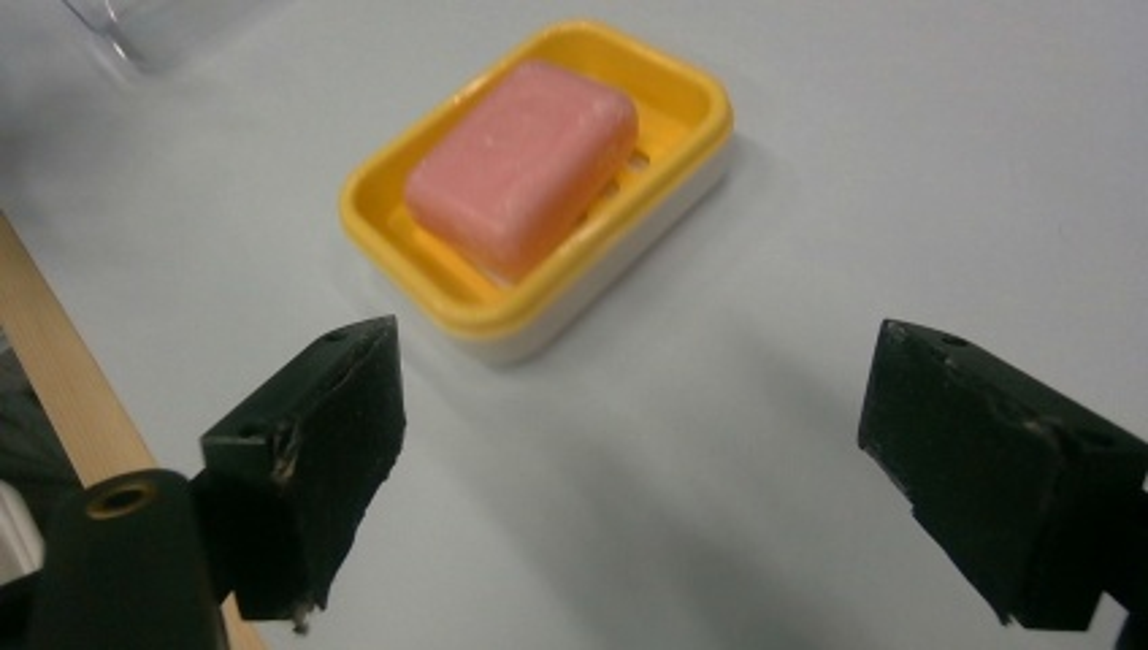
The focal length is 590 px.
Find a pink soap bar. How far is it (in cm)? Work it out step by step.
Location: (504, 185)
Edges: (452, 245), (597, 84)
Size in the image = sqrt((597 - 452)^2 + (245 - 84)^2) = 217 px
Actual size: about 7.6 cm
Depth = focal length * actual size / size in the image = 590 * 7.6 / 217 = 20.7 cm
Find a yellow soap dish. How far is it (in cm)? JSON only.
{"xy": [499, 318], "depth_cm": 17.5}
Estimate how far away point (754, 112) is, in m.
0.246
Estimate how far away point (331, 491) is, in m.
0.072
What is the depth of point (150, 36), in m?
0.346
